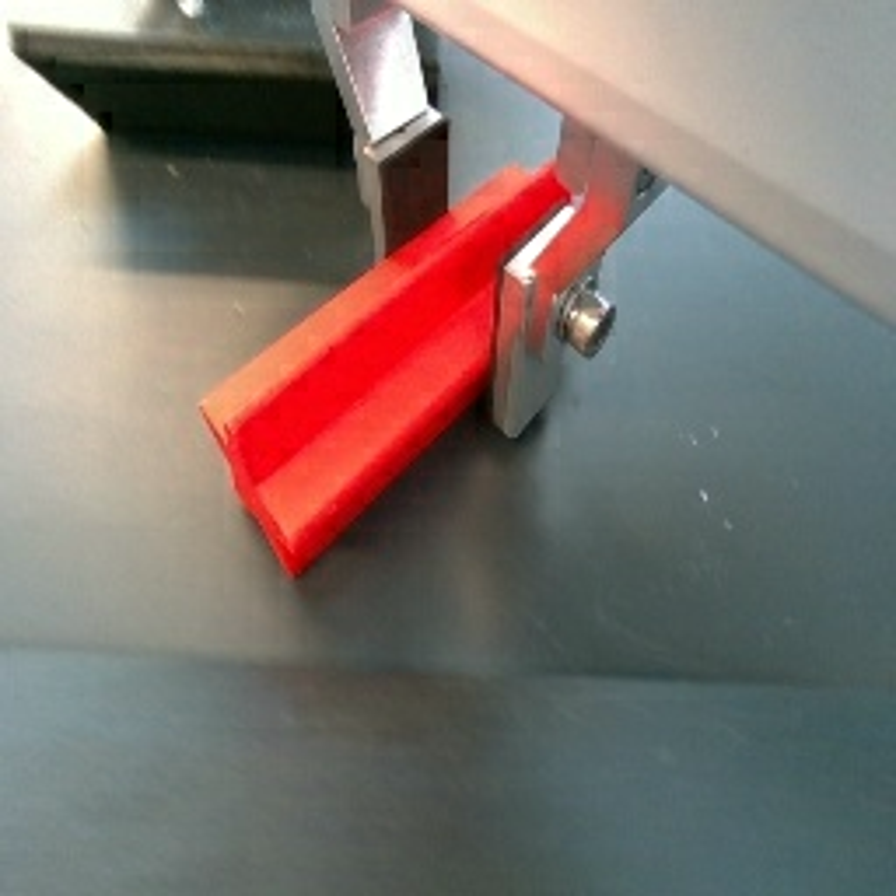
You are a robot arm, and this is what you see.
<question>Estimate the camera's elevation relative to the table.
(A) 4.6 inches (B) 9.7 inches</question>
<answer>(A) 4.6 inches</answer>
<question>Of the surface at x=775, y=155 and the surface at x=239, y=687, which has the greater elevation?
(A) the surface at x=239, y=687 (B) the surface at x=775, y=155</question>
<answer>(B) the surface at x=775, y=155</answer>
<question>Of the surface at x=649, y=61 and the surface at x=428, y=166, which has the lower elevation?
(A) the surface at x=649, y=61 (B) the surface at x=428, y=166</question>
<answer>(B) the surface at x=428, y=166</answer>
